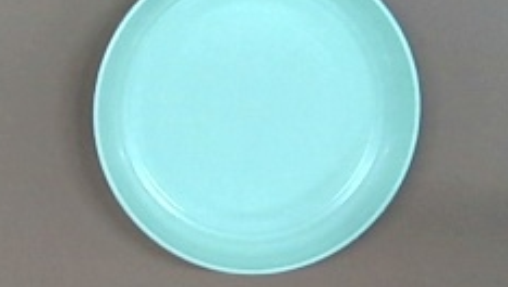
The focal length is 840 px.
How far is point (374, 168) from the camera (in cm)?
52.8
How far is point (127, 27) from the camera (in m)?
0.495
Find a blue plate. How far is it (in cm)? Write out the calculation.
Pixel: (257, 92)
Edges: (94, 110), (417, 110)
Span in pixels = 417 − 94 = 323 px
Physical span ≈ 19.6 cm
Distance from the camera = focal length × physical span / span in pixels = 840 × 19.6 / 323 = 51.0 cm
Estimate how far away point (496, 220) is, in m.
0.550
